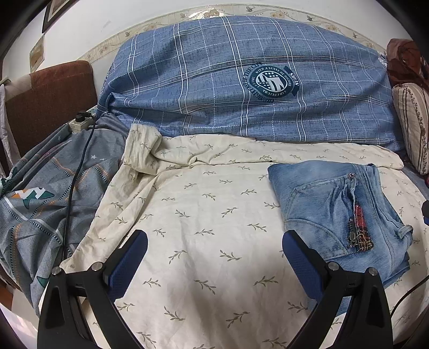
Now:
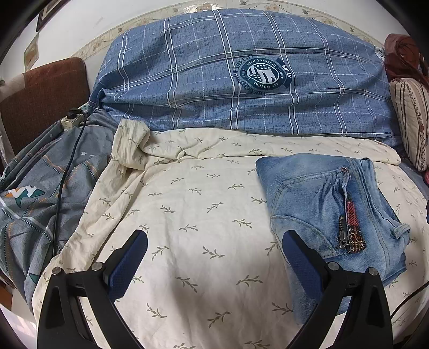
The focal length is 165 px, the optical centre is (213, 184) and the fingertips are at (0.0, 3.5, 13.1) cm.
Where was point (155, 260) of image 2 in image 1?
[172, 264]
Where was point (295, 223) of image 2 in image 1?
[309, 225]
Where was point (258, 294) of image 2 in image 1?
[274, 294]
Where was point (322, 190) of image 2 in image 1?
[332, 195]
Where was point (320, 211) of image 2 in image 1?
[331, 215]
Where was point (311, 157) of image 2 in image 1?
[321, 164]
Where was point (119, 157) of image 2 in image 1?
[132, 162]
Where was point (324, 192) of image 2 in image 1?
[334, 197]
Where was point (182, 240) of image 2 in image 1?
[199, 244]
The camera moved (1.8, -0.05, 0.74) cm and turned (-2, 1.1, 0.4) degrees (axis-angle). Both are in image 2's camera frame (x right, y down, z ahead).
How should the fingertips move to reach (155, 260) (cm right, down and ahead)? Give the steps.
Same point in image 1: (172, 264)
Lens distortion: too large to triangulate
Depth by eye ≈ 17.6 cm
Right of the camera ≈ -7.1 cm
Down from the camera ≈ 9.2 cm
Offset = (right, down, depth) - fingertips = (-7.1, 9.2, 17.6) - (0.0, 3.5, 13.1) = (-7.1, 5.7, 4.5) cm
Between the fingers? no
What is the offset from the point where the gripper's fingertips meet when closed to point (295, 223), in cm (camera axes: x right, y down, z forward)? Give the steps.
Same point in image 1: (309, 225)
Lens distortion: too large to triangulate
Depth by eye ≈ 14.6 cm
Right of the camera ≈ 8.0 cm
Down from the camera ≈ 3.8 cm
Offset = (right, down, depth) - fingertips = (8.0, 3.8, 14.6) - (0.0, 3.5, 13.1) = (8.0, 0.3, 1.5) cm
Between the fingers? no
